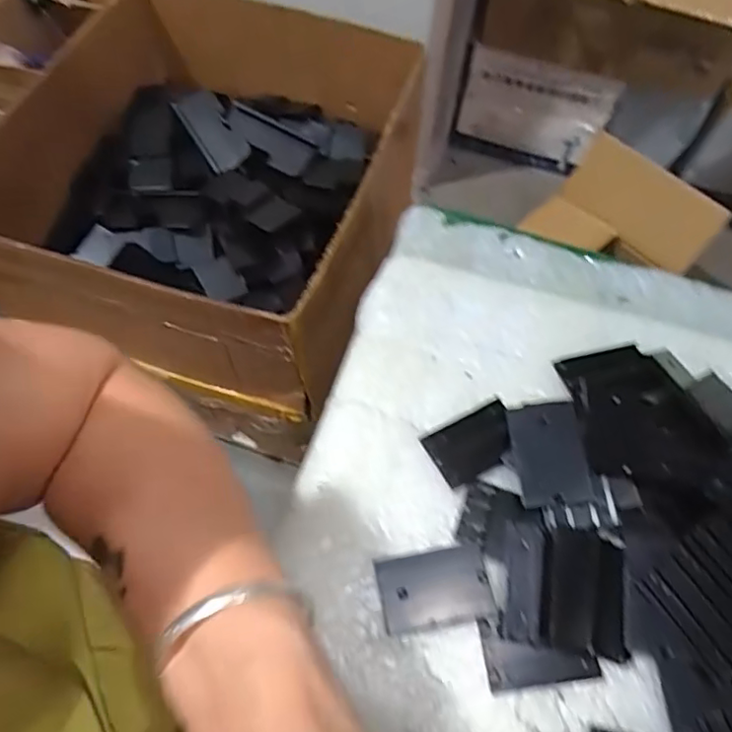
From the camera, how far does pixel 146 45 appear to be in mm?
1093

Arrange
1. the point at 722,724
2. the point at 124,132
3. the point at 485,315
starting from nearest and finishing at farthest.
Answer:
1. the point at 722,724
2. the point at 485,315
3. the point at 124,132

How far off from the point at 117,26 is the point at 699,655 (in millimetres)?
1237

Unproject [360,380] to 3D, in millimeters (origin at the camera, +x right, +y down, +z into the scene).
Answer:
(-3, 9, 361)

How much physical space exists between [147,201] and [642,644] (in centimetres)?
95.5

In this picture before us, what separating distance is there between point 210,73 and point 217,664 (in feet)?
3.773

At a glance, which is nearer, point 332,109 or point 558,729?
point 558,729

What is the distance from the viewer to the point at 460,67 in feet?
4.317

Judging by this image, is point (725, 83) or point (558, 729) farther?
point (725, 83)

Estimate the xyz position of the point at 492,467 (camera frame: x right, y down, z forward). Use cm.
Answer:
(7.1, 5.6, 33.1)

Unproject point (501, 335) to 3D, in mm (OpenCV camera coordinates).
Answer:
(85, -19, 373)

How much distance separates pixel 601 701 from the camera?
282mm

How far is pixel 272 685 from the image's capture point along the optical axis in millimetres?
175

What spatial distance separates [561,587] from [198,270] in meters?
0.815

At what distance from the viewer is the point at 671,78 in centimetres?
121.5

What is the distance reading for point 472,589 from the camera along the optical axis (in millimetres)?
301

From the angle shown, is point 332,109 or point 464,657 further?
point 332,109

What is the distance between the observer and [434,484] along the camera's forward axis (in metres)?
0.328

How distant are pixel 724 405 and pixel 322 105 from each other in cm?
92.2

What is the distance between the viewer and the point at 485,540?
31.2 centimetres

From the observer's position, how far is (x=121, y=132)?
1037 millimetres

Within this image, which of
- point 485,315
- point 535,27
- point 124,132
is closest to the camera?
point 485,315

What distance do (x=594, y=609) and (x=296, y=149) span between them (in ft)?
3.090
